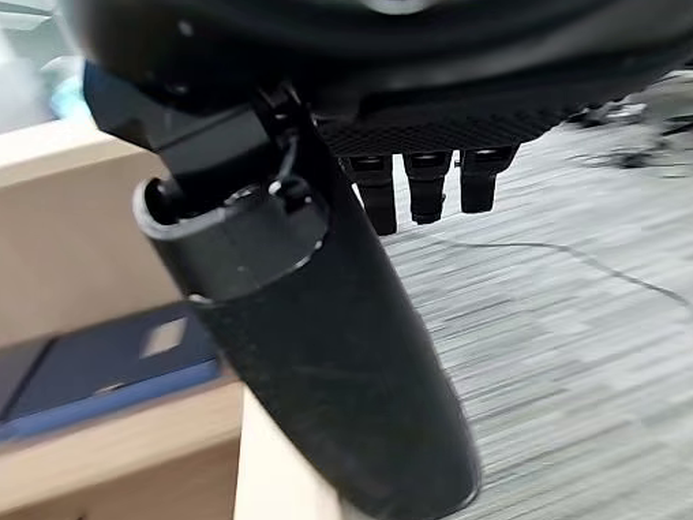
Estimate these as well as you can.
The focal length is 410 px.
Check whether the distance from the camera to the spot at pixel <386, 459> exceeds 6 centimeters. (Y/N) Y
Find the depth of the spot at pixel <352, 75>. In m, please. I'd estimate 0.053 meters.
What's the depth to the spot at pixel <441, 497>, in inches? Around 3.3 inches.
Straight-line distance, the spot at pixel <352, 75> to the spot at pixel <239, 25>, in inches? Around 0.6 inches, point to point.
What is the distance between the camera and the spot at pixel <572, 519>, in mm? 709 millimeters, roughly.
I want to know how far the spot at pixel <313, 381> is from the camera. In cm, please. The camera is 6.8 centimeters from the spot at pixel <313, 381>.
